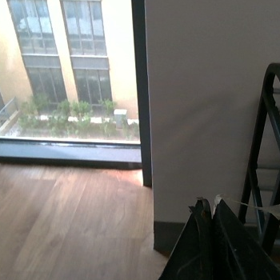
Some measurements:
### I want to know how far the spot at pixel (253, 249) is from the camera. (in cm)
Roughly 7 centimeters.

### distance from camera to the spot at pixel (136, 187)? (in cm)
Roughly 101 centimeters.

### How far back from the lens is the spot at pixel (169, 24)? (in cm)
Roughly 49 centimeters.

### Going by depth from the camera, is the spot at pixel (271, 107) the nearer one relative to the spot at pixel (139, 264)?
Yes.

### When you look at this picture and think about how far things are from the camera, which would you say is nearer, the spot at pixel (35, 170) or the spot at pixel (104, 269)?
The spot at pixel (104, 269).

